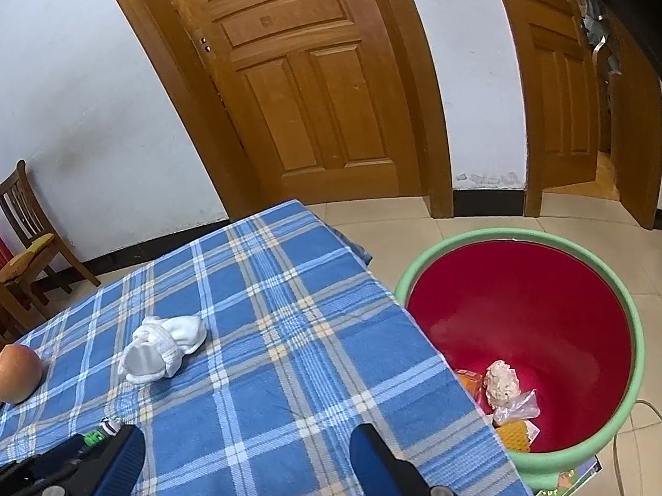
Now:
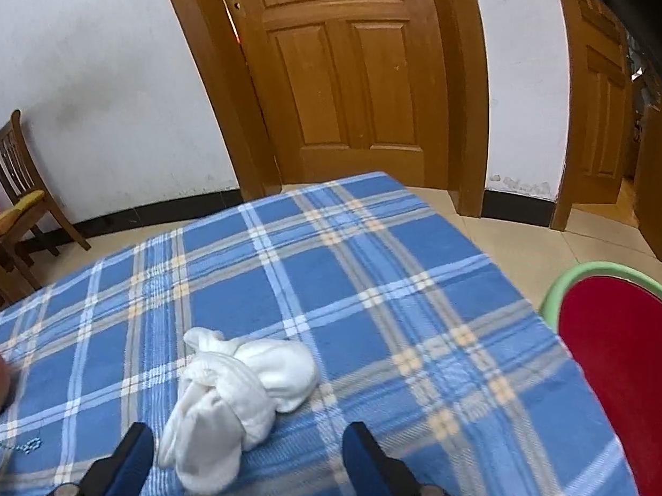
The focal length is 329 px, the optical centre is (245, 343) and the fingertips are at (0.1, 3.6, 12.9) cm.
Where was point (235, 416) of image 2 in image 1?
[158, 353]
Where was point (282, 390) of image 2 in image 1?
[183, 339]
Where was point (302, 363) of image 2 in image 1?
[191, 324]
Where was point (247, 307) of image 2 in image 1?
[185, 306]
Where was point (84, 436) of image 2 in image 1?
[89, 389]
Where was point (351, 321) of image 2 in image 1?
[238, 305]
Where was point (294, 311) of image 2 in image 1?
[208, 304]
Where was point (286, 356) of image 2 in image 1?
[183, 321]
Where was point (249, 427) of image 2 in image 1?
[165, 358]
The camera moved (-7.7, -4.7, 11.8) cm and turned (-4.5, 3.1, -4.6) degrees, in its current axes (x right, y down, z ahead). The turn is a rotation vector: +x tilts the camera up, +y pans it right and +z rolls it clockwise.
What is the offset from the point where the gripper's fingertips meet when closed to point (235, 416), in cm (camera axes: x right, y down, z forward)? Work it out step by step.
Same point in image 1: (158, 353)
Lens distortion: small
Corrected for the turn = (158, 353) rotated by (4.5, -3.1, 4.6) degrees = (139, 319)
Disparity in y = 319 - 416 = -97 px
Pixels from centre = 319 - 343 = -24 px
Depth = (focal length * move down - pixels from centre * move ahead) / disparity = (329 * (-4.7) - (-24) * 11.8) / (-97) = (-1546.3 - (-283.2)) / (-97) = -1263.1 / (-97) = 13.0 cm
Right of the camera = (x - centre x) * depth / focal length = (235 - 245) * 13.0 / 329 = -0.4 cm
Down from the camera = (y - centre y) * depth / focal length = (416 - 343) * 13.0 / 329 = 2.9 cm
From the fingertips = (right, down, depth) - fingertips = (-0.4, 2.9, 13.0) - (0.1, 3.6, 12.9) = (-0.5, -0.7, 0.1) cm
Between the fingers? yes
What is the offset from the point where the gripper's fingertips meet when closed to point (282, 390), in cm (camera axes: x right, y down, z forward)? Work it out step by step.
Same point in image 1: (183, 339)
Lens distortion: small
Corrected for the turn = (183, 339) rotated by (4.5, -3.1, 4.6) degrees = (166, 307)
Disparity in x = 166 - 282 = -116 px
Pixels from centre = 166 - 245 = -79 px
Depth = (focal length * move right - pixels from centre * move ahead) / disparity = (329 * (-7.7) - (-79) * 11.8) / (-116) = (-2533.3 - (-932.2)) / (-116) = -1601.1 / (-116) = 13.8 cm
Right of the camera = (x - centre x) * depth / focal length = (282 - 245) * 13.8 / 329 = 1.6 cm
Down from the camera = (y - centre y) * depth / focal length = (390 - 343) * 13.8 / 329 = 2.0 cm
From the fingertips = (right, down, depth) - fingertips = (1.6, 2.0, 13.8) - (0.1, 3.6, 12.9) = (1.5, -1.6, 0.9) cm
Between the fingers? maybe
